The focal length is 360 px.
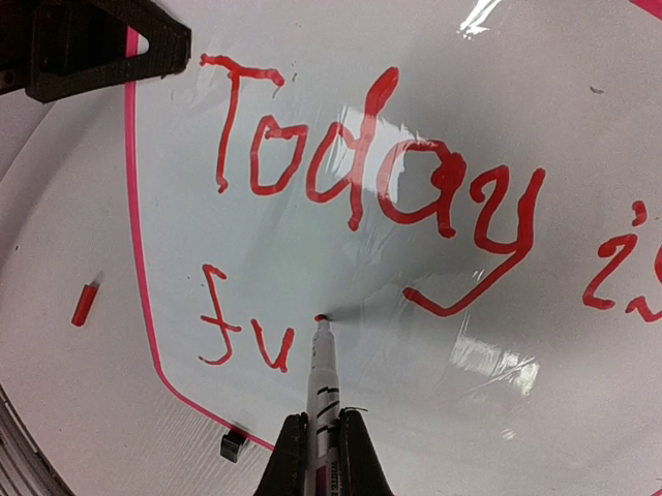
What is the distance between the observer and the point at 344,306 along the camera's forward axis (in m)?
0.14

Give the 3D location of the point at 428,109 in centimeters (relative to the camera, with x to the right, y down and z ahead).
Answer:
(3.0, -4.0, 9.3)

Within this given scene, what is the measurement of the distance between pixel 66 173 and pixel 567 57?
45.6 centimetres

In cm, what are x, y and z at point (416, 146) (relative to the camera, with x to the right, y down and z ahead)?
(2.7, -3.0, 9.9)

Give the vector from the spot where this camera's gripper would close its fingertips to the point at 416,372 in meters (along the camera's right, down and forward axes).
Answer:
(0.039, -0.001, 0.045)

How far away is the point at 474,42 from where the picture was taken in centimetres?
7.9

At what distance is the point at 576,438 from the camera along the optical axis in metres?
0.12

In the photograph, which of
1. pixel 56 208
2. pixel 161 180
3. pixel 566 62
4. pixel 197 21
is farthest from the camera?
pixel 56 208

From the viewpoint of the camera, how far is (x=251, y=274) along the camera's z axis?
14.7 cm

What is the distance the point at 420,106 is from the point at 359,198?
0.117 feet

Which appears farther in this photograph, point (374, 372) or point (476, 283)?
point (374, 372)

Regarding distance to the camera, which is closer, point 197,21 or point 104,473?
point 197,21

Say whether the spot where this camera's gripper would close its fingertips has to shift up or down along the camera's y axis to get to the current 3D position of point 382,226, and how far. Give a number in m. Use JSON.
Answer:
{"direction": "up", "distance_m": 0.059}

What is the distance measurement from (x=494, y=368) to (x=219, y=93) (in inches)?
5.75

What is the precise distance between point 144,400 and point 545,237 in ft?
0.99

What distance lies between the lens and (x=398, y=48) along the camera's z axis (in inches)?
3.45

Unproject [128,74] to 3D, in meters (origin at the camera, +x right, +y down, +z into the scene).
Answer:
(-0.075, -0.067, 0.112)

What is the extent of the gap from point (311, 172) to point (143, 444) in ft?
0.90

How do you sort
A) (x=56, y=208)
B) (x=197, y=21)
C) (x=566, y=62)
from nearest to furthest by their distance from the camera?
(x=566, y=62), (x=197, y=21), (x=56, y=208)

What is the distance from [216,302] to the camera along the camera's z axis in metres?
0.16

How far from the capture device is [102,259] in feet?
0.97

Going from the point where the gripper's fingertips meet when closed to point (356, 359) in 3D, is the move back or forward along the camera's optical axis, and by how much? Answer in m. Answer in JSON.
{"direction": "forward", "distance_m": 0.054}

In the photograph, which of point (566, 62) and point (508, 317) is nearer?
point (566, 62)

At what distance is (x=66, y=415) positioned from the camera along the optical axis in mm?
258

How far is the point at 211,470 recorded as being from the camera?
0.765ft

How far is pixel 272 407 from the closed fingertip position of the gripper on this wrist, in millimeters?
107
